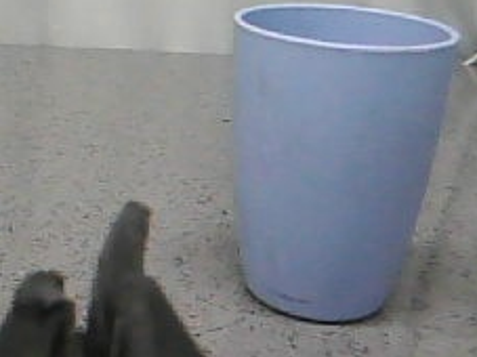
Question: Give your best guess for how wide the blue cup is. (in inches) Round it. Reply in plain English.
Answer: Approximately 3 inches.

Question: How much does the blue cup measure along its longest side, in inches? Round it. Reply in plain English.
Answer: I make the blue cup about 5 inches.

